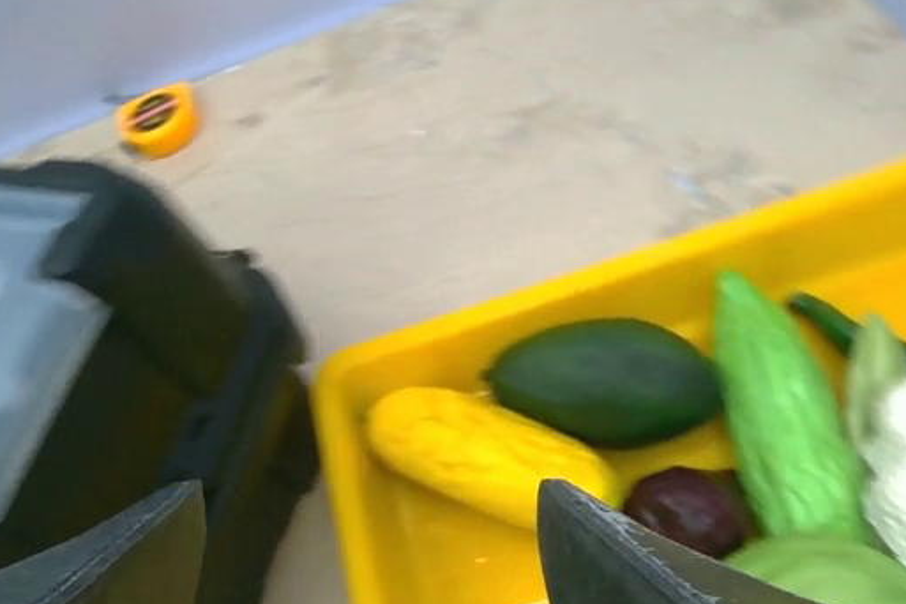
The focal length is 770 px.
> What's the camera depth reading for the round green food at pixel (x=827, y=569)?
0.238 m.
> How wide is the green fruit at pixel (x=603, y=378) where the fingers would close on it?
0.056 m.
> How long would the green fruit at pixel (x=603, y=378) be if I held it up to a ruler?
0.098 m.
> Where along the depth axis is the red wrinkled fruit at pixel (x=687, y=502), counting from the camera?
0.301 m.
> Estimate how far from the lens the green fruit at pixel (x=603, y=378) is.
0.329 m.
